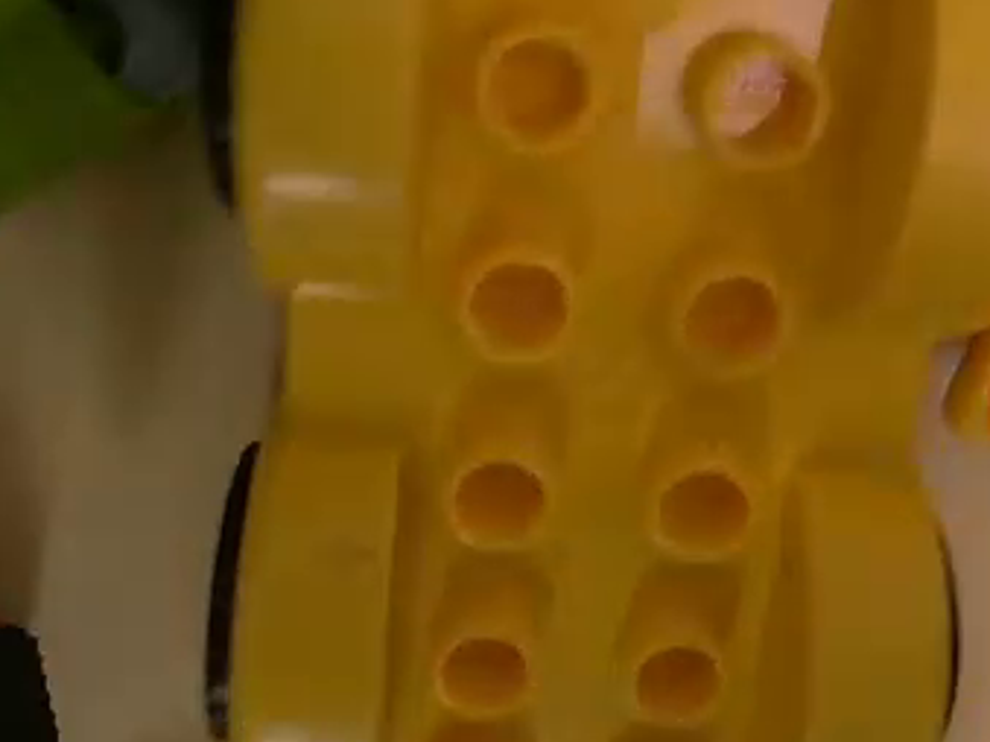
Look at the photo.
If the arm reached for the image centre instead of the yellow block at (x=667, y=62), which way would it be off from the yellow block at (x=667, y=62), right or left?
left
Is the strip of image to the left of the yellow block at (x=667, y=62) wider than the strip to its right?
yes
